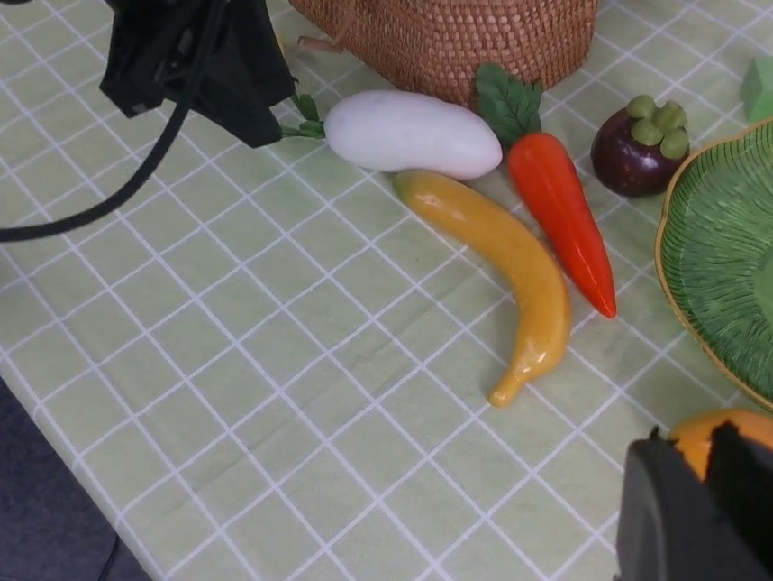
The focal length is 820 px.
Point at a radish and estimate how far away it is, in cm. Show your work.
Location: (390, 130)
Opposite edges: (389, 172), (399, 91)
Size in pixels = √((399 - 389)² + (172 - 91)²) = 82 px
Real size ≈ 5.6 cm
Depth = focal length × real size / size in pixels = 820 × 5.6 / 82 = 56.0 cm
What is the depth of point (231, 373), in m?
0.529
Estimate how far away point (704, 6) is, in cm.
69.7
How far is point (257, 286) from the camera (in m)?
0.565
